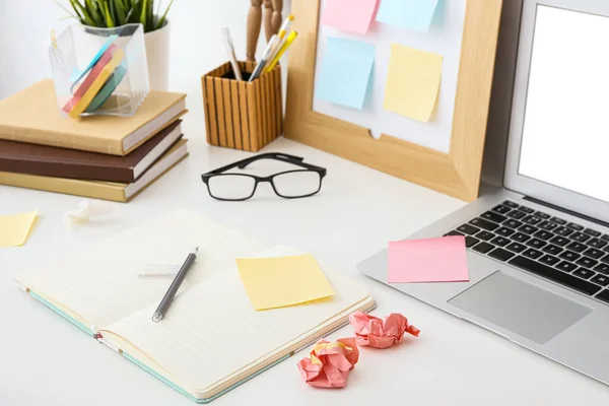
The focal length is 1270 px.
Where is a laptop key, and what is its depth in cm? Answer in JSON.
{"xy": [555, 275], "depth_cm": 116.8}
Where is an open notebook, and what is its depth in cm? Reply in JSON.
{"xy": [199, 311], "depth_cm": 111.8}
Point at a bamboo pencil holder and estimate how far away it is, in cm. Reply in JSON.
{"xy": [243, 108], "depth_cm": 143.5}
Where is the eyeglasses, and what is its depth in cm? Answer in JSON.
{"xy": [277, 181], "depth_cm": 138.6}
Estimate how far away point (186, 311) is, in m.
1.118
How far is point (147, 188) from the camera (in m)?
1.371
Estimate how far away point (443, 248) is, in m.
1.219
